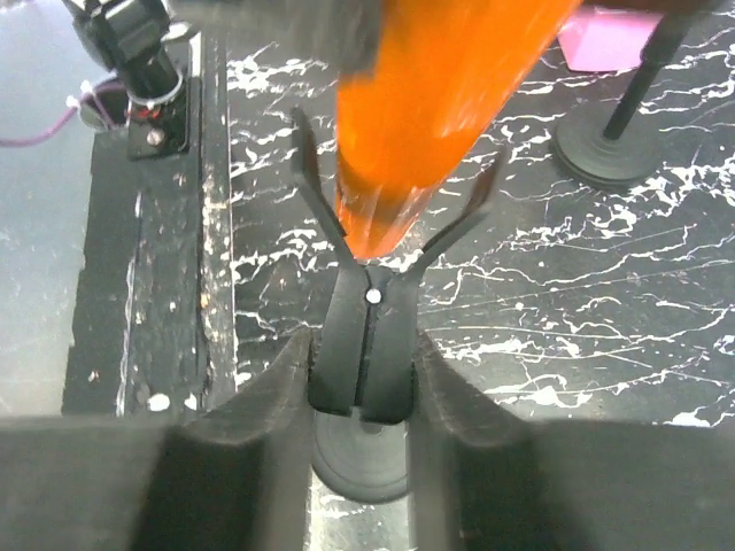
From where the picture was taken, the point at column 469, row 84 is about 64 millimeters away.
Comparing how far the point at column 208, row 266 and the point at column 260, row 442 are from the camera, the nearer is the point at column 260, row 442.
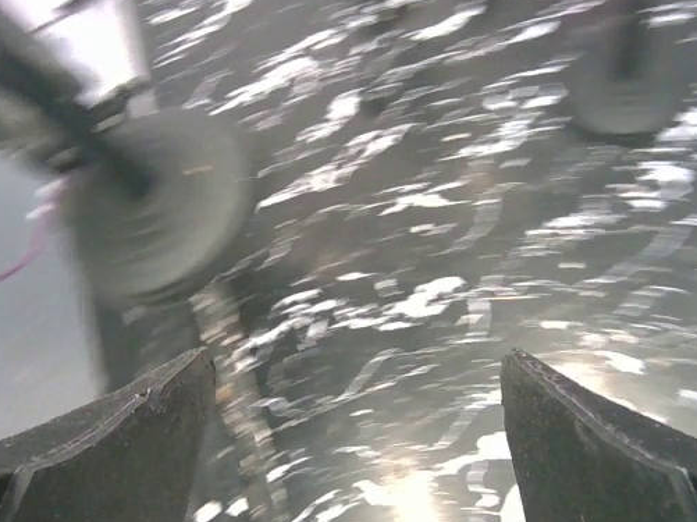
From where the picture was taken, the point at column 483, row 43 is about 516 millimeters away.
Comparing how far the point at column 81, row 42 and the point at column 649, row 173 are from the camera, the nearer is the point at column 649, row 173.
